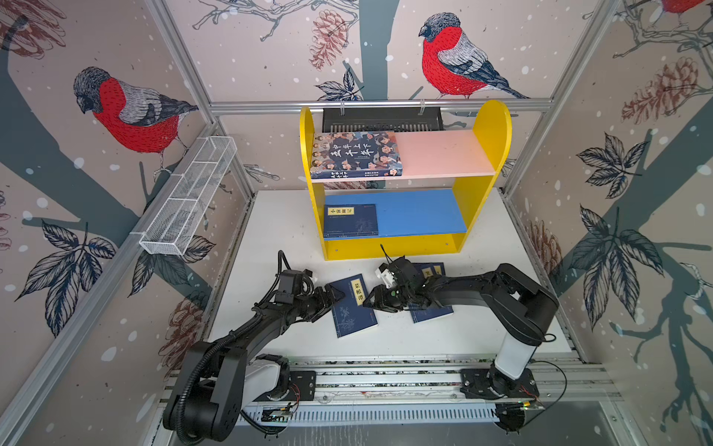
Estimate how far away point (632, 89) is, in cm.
65.4
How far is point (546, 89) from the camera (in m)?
0.913
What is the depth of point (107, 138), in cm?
61.5
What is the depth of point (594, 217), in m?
0.778
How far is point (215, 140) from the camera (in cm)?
92.0
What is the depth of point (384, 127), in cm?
105.7
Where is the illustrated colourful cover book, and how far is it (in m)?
(336, 155), 0.716 m
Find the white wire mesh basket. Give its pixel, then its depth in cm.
(188, 191), 80.3 cm
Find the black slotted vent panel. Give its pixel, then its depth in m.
(334, 120), 0.931 m
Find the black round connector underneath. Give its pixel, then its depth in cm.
(515, 418), 71.4 cm
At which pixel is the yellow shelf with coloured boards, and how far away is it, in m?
(427, 213), 0.964 m
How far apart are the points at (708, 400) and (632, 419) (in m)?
0.235
